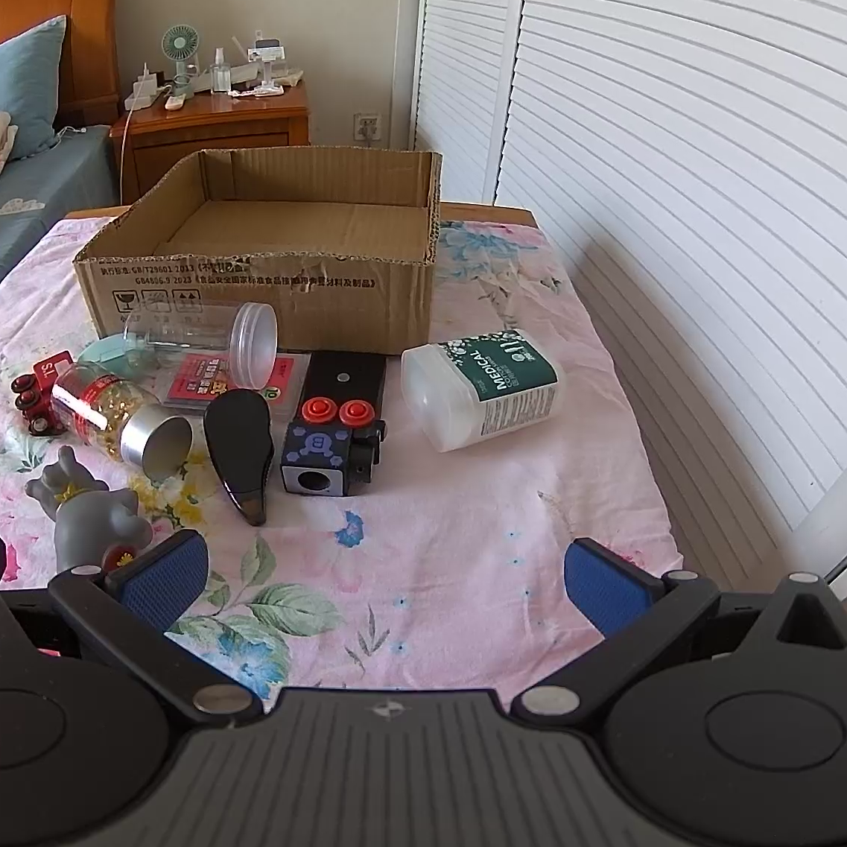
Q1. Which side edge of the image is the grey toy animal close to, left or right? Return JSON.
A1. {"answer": "left"}

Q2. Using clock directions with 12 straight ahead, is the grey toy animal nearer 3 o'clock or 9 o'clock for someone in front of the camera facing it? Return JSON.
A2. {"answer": "3 o'clock"}

